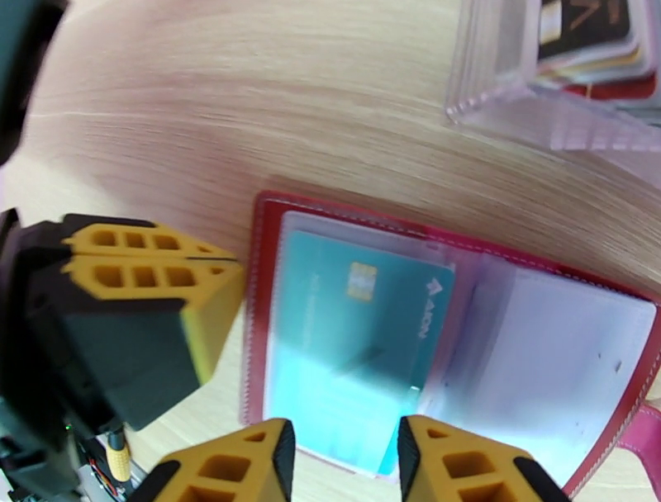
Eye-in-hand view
Hey, quick one: is the teal credit card located at column 359, row 310 or the unpinned card holder located at column 533, row 352 farther from the gripper's fingertips? Answer: The unpinned card holder
To place the teal credit card located at column 359, row 310 at the black VIP card located at column 573, row 25, which direction across the image would it travel, left or right? Answer: Right
Answer farther or closer: relative to the camera, which way must the unpinned card holder located at column 533, row 352 move to reach the black VIP card located at column 573, row 25? Answer: Closer
To be placed on the black VIP card located at column 573, row 25, does the unpinned card holder located at column 533, row 352 have to go down or up in the frame? Answer: Up
